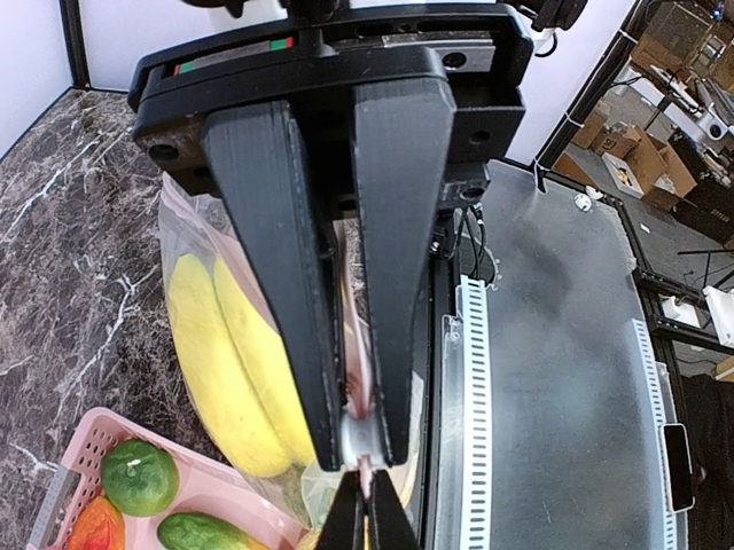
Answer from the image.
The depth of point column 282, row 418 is two hundred one millimetres.
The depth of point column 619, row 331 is five hundred seventy-six millimetres.
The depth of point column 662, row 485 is four hundred twenty-five millimetres.
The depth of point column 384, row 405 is seventy-seven millimetres.
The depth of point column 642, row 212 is two thousand three hundred eighty-one millimetres.
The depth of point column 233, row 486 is three hundred thirty-two millimetres.
